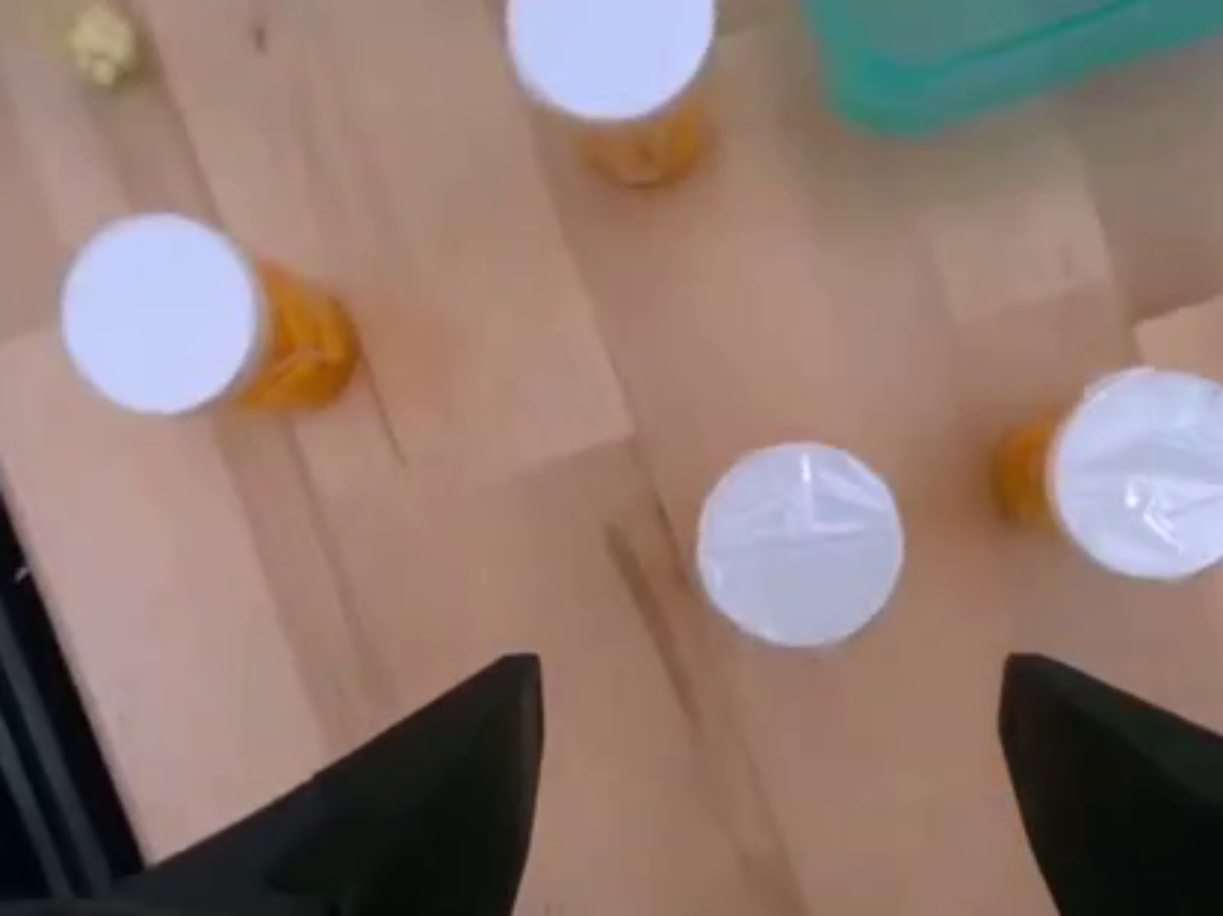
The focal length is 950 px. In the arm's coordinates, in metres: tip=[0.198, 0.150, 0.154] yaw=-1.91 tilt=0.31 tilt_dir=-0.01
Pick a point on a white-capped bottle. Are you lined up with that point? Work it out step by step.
White-capped bottle: pixel (799, 545)
Spot straight below the gripper: (802, 592)
Offset right in the image ≈ -0.001 m
Offset up in the image ≈ 0.010 m
Image right, in the arm's axes = (cos(yaw), sin(yaw)) = (cos(-1.91), sin(-1.91)) = (-0.333, -0.943)
Image up, in the arm's axes = (-sin(yaw), cos(yaw)) = (0.943, -0.333)
Move = offset right · image right + offset up · image up = -0.001 · (-0.333, -0.943) + 0.010 · (0.943, -0.333) = (0.010, -0.002) m
Goal = tip + move = (0.198, 0.150) + (0.010, -0.002) = (0.208, 0.148) m
Length of the move = √(0.010² + (-0.002)²) = 0.010 m
Lined up (within 0.02 m)? 0.010 < 0.02, so yes
